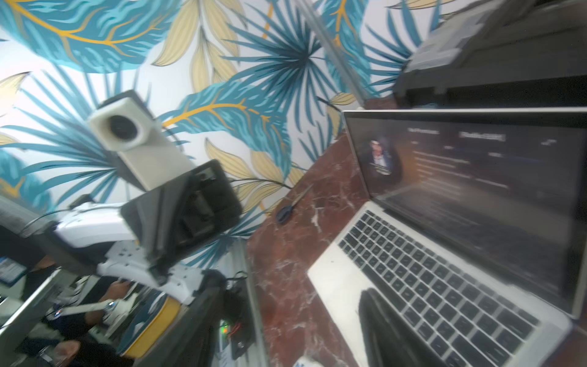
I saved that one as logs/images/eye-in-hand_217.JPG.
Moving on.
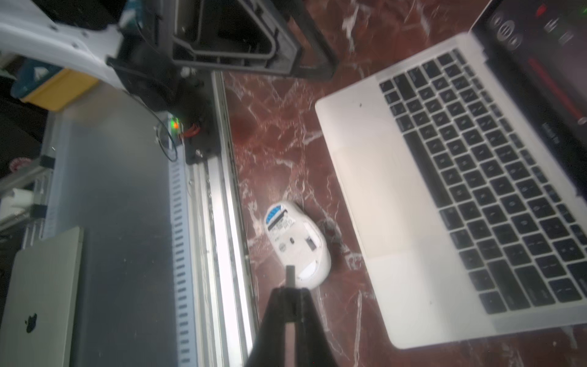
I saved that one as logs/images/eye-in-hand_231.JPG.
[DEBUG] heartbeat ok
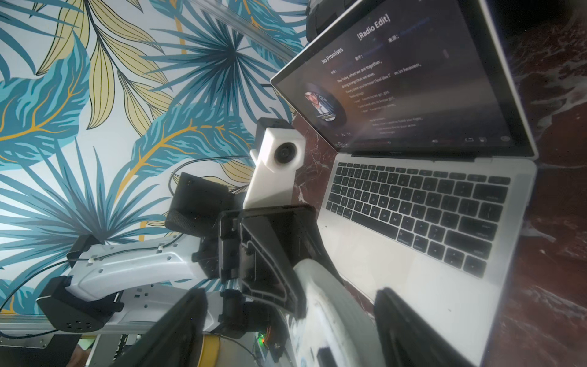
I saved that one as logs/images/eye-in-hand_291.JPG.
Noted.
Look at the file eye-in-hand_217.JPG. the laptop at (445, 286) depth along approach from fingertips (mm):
137
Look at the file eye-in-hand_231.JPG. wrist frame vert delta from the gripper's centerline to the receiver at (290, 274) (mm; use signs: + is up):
+3
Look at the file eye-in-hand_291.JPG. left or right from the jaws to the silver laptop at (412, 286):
right
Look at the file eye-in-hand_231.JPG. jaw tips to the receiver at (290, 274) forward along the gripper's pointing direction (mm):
10
